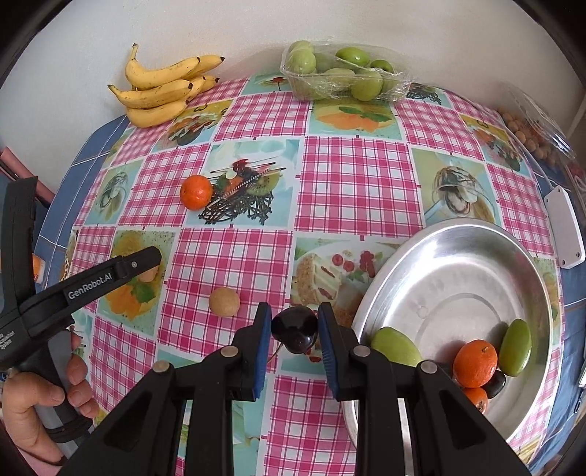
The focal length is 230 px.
Q1. Could you tell me how far apart the spot at (189, 140) and the spot at (351, 174) really are? Roughly is fine.
A1. around 9 inches

Q2. Could you tell me how far apart the spot at (174, 322) and the spot at (319, 300) really are? Roughly is fine.
A2. around 5 inches

Q3. Could you tell me how far apart the spot at (241, 364) and the spot at (121, 181) really are? Roughly is fine.
A3. around 14 inches

Q4. From this vantage point, how far off is the spot at (174, 322)? Roughly is fine.
A4. around 7 inches

Q5. Is distance camera to the spot at (121, 181) smaller than 5 inches?
A5. no

Q6. Between the spot at (319, 300) and the spot at (241, 364), which is at greater depth?
A6. the spot at (319, 300)

